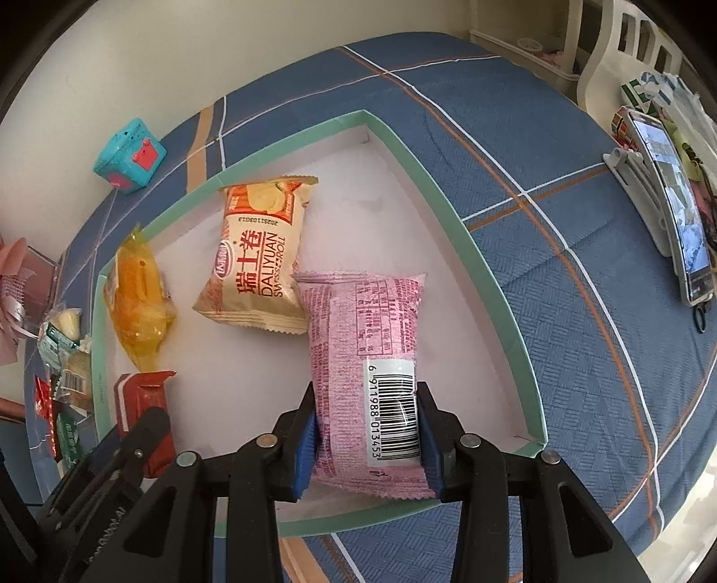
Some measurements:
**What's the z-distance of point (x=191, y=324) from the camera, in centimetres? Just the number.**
16.9

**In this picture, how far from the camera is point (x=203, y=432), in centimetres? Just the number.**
14.5

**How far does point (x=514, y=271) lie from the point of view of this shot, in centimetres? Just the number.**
14.1

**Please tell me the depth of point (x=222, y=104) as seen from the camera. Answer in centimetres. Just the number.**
27.9

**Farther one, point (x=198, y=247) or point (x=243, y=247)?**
point (x=198, y=247)

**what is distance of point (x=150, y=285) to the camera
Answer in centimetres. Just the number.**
15.1

